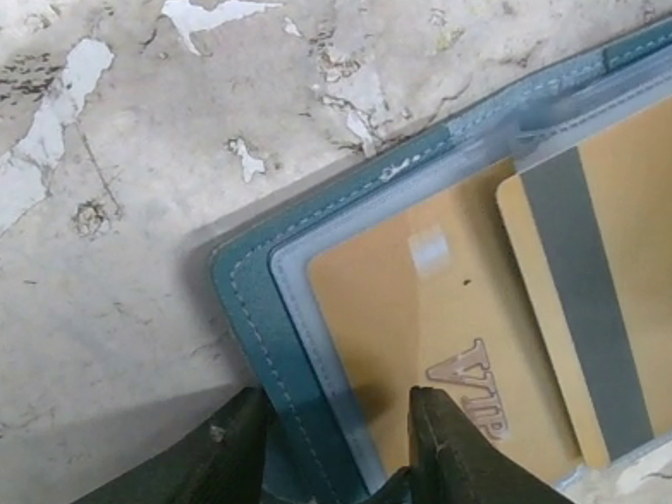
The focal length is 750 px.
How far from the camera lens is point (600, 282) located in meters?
0.16

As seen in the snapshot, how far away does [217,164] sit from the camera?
0.457ft

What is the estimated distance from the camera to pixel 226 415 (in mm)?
124

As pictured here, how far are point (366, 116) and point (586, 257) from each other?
55mm

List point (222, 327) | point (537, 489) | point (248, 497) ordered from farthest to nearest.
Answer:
point (222, 327)
point (248, 497)
point (537, 489)

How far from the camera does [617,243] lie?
15.9 cm

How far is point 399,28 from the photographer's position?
0.15m

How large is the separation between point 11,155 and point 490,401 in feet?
0.36

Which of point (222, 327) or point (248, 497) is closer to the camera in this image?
point (248, 497)

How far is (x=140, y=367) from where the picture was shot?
140mm

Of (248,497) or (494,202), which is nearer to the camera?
(248,497)

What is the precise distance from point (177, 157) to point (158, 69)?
0.01m

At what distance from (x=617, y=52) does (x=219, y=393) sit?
0.373ft

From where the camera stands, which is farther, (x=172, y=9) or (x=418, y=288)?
(x=418, y=288)

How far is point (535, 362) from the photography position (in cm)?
16.9

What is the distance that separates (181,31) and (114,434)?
7.4 centimetres

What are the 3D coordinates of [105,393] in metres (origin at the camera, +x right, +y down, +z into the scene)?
(-0.042, 0.026, 0.138)

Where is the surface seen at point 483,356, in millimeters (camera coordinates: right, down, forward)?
(33, 23, 163)

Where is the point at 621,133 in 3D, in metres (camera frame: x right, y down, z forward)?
(0.058, -0.024, 0.151)

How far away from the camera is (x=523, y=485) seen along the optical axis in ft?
0.30

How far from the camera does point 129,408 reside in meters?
0.14

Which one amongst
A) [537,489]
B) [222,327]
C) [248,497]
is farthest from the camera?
[222,327]
